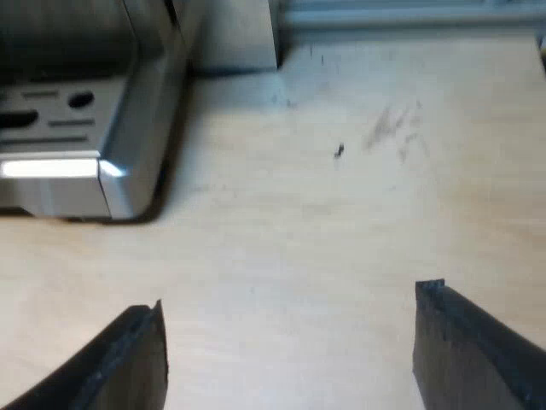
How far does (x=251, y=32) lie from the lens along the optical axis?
0.43 metres

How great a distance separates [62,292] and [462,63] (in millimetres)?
363

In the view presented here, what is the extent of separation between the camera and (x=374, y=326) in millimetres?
318

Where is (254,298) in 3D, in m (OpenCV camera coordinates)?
(-0.017, 0.054, 0.338)

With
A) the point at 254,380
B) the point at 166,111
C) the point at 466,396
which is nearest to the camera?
the point at 466,396

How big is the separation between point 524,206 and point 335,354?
16.6cm

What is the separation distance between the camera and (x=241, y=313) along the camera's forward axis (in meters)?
0.33

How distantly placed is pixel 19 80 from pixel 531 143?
0.39 m

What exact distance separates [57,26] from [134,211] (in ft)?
0.54

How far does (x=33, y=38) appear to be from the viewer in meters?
0.42

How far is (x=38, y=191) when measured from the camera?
1.181 feet

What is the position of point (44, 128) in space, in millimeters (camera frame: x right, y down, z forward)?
(-166, -60, 370)

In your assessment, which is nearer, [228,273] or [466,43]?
[228,273]

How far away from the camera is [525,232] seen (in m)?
0.34

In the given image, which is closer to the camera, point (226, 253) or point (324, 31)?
point (226, 253)

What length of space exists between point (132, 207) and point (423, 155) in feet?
0.71

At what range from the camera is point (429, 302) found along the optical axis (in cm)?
10.7

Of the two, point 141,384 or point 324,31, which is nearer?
point 141,384

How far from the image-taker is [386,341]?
12.26 inches

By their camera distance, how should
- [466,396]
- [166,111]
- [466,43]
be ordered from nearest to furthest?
[466,396], [166,111], [466,43]

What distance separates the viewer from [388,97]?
432 millimetres

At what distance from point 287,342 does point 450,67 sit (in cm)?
27.8

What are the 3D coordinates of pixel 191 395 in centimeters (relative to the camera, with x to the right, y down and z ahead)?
(-5.2, 10.5, 30.6)
